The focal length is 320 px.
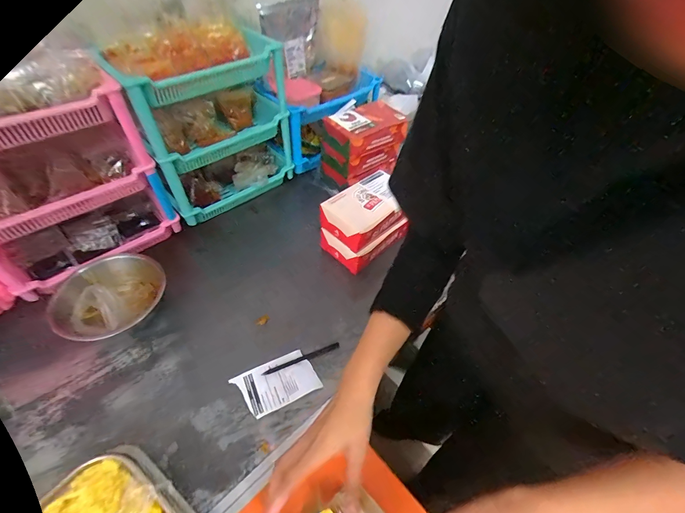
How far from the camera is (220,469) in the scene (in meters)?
0.46

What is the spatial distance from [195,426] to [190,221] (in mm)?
443

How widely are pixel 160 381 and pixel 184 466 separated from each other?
0.453 feet

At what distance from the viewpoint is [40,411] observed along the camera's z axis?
1.662 feet

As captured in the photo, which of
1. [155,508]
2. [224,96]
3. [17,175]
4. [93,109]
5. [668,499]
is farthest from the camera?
[224,96]

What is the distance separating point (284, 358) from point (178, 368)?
17.8 cm

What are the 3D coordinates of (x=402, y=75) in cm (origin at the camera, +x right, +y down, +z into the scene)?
(20.0, -60.8, 109.0)

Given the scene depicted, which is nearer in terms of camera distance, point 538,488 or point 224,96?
point 538,488

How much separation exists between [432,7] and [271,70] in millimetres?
818

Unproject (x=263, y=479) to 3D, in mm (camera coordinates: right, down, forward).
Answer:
(-110, 311, 453)

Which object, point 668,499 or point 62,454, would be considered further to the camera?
point 62,454

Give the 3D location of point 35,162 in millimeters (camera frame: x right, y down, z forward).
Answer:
(-540, -165, 569)

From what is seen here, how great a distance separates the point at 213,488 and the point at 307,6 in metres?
0.98

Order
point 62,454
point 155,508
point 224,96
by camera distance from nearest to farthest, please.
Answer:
point 155,508
point 62,454
point 224,96

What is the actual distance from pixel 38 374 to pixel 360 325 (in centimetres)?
55.6

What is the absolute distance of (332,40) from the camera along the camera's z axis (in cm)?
85.0

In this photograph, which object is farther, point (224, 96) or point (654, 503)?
point (224, 96)

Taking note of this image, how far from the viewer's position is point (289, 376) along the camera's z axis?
546mm

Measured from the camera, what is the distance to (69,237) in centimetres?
70.0

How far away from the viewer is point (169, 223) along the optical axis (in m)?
0.71

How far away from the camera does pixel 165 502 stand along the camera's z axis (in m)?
0.38

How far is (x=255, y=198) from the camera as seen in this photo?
2.786 ft

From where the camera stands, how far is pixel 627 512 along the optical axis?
0.28 m
